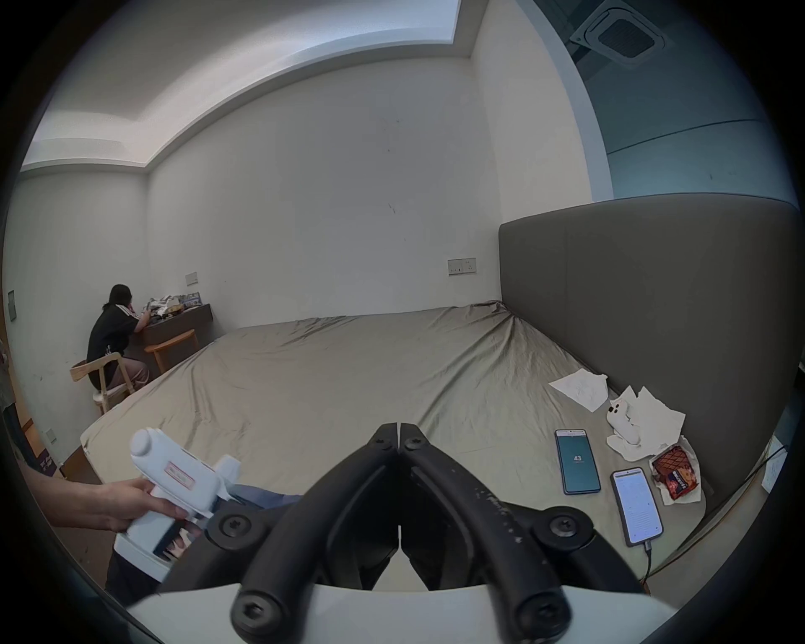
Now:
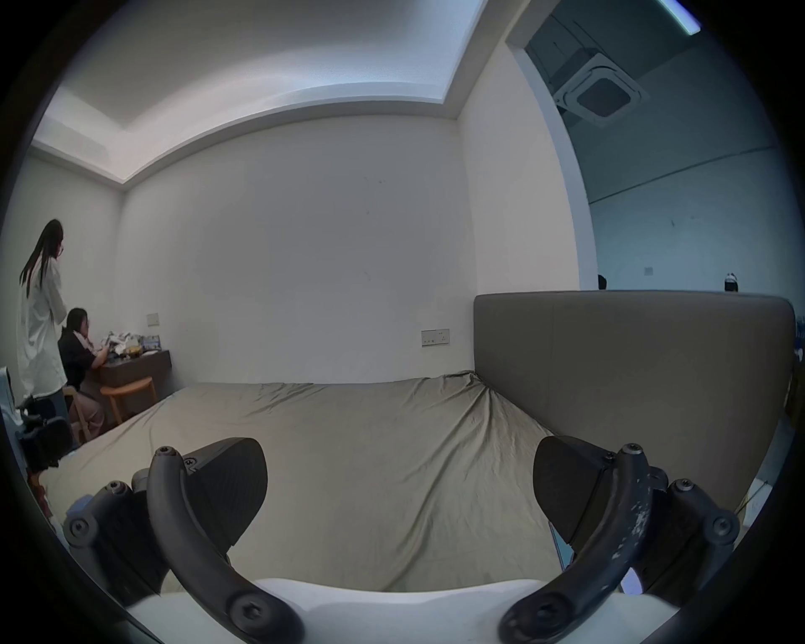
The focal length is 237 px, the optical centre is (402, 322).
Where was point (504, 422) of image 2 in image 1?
[524, 342]
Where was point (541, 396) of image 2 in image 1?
[559, 315]
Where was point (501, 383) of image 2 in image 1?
[525, 310]
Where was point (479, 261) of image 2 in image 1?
[502, 190]
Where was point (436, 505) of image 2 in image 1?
[444, 407]
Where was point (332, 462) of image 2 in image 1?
[354, 372]
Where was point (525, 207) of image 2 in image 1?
[538, 132]
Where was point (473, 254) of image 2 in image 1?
[497, 185]
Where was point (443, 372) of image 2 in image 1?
[471, 302]
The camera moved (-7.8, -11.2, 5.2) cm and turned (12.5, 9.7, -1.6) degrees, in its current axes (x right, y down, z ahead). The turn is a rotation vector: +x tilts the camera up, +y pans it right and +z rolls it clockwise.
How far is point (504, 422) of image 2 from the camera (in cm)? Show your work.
Same point in image 1: (524, 342)
Lens distortion: too large to triangulate
Depth ≈ 82.6 cm
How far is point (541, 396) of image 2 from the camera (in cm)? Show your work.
Same point in image 1: (559, 315)
Lens distortion: too large to triangulate
Depth ≈ 75.0 cm
